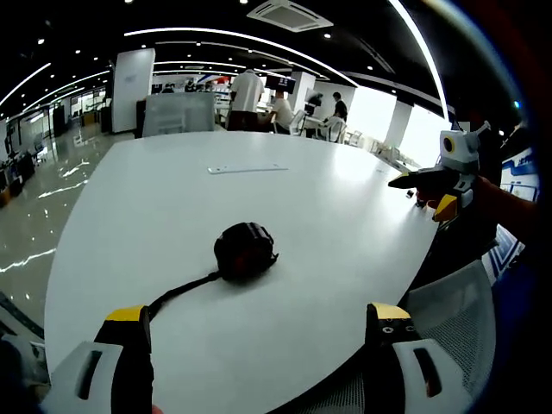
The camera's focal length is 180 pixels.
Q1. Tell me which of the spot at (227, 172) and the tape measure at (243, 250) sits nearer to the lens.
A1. the tape measure at (243, 250)

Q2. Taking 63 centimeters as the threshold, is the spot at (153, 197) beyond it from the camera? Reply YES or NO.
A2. NO

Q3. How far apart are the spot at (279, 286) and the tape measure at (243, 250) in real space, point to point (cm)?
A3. around 8.5 centimeters

